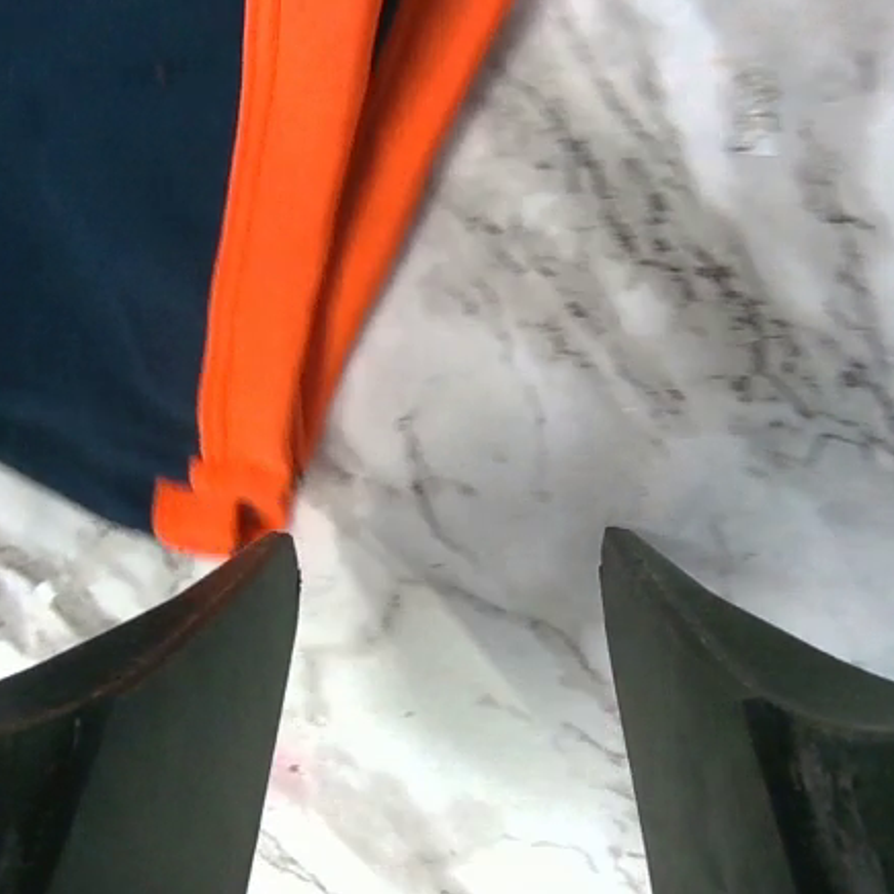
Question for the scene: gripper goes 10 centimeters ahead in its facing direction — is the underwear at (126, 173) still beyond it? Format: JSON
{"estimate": false}
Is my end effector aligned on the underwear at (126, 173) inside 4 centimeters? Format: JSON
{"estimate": false}
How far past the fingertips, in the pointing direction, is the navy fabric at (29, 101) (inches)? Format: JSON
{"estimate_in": 2.5}
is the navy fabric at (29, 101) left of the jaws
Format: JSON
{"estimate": true}
